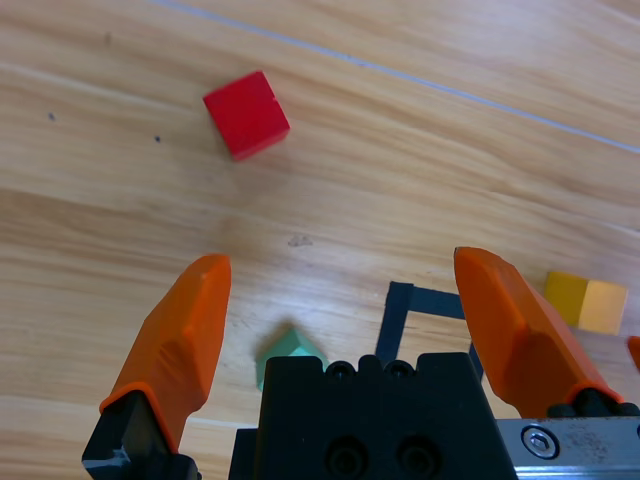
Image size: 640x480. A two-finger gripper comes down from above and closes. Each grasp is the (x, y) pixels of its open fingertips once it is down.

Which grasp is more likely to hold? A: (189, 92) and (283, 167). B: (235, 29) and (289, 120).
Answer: A

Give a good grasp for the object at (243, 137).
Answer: [[205, 143], [288, 103]]

